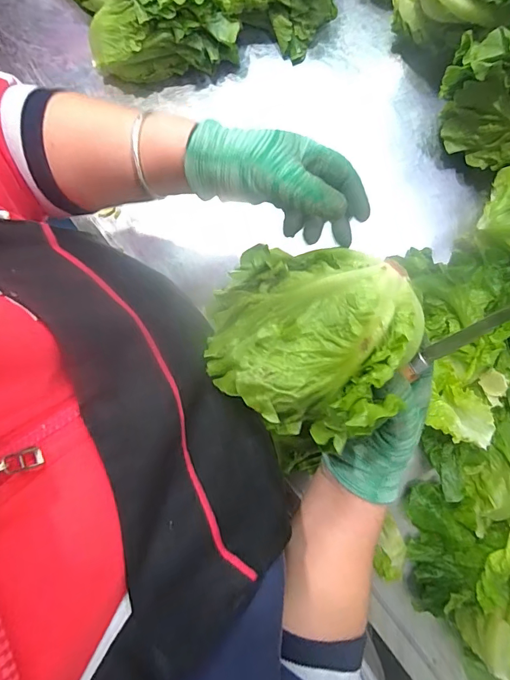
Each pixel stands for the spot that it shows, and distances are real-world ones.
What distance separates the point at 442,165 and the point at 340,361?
1.159 ft

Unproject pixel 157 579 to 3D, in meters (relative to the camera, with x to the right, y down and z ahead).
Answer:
(-0.041, 0.105, 0.213)

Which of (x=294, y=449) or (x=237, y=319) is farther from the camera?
(x=294, y=449)

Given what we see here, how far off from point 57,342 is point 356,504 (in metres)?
0.23

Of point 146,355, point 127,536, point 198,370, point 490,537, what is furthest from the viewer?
point 490,537

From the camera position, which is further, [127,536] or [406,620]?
[406,620]

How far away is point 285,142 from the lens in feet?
0.85

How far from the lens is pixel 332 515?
12.70 inches

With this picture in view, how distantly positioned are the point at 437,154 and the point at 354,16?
22.5cm

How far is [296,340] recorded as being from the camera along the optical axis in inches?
10.63

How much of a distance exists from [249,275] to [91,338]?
110mm

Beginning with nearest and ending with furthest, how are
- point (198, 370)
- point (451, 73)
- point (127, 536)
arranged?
point (127, 536) → point (198, 370) → point (451, 73)

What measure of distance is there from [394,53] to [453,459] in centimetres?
50.1

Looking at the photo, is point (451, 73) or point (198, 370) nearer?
point (198, 370)

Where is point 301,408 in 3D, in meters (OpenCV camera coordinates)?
(0.033, 0.042, 0.275)

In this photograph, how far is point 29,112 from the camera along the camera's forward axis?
287 millimetres

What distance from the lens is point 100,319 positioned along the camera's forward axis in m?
0.23

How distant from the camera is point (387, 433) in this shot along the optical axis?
0.938 ft

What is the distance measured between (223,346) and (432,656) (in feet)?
1.31

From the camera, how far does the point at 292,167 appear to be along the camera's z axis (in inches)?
9.90

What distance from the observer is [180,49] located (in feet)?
1.47

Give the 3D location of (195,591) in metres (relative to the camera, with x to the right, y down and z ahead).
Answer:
(-0.025, 0.115, 0.219)

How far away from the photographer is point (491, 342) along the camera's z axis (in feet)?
1.24
